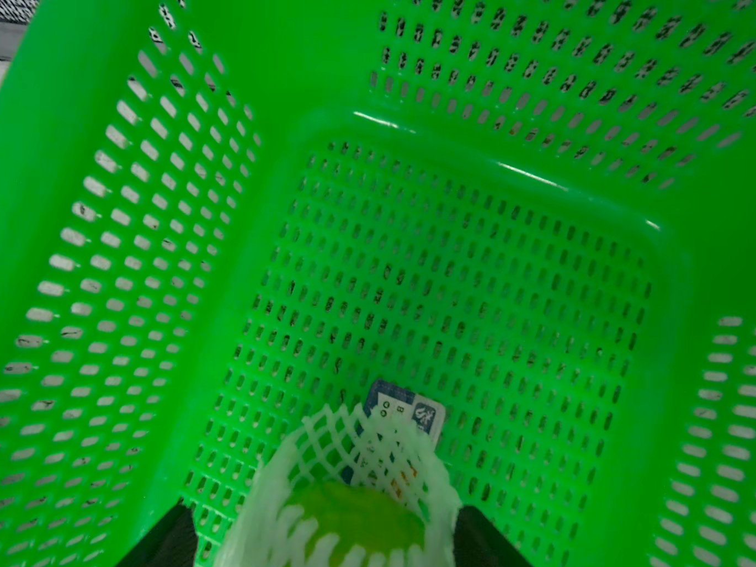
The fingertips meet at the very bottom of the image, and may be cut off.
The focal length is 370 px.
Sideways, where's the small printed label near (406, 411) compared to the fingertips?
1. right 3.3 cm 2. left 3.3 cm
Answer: 1
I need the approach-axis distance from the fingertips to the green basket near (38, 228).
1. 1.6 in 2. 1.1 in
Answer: 2
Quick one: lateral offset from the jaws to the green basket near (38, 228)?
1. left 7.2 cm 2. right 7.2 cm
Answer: 1
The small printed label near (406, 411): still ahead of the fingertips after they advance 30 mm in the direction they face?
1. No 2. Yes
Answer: 2
